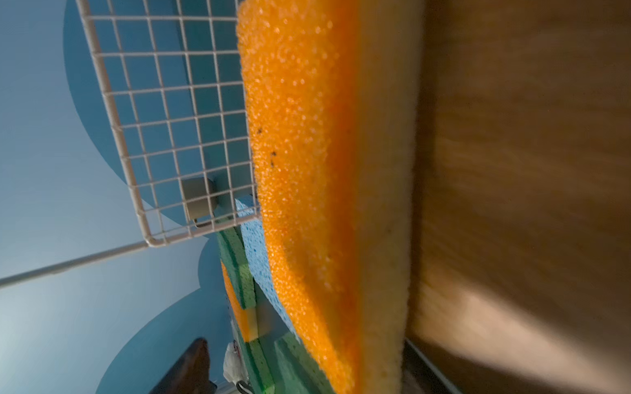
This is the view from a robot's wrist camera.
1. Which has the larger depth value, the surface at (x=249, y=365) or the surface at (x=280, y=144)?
surface at (x=249, y=365)
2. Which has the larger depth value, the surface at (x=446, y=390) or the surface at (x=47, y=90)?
surface at (x=47, y=90)
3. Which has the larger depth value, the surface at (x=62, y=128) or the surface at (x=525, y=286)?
surface at (x=62, y=128)
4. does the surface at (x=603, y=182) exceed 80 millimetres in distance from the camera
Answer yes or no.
No
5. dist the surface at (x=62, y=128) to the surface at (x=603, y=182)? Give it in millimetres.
668
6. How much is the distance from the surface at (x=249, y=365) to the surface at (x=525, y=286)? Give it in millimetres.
434
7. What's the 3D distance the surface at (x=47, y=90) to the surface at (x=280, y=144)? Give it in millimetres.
607
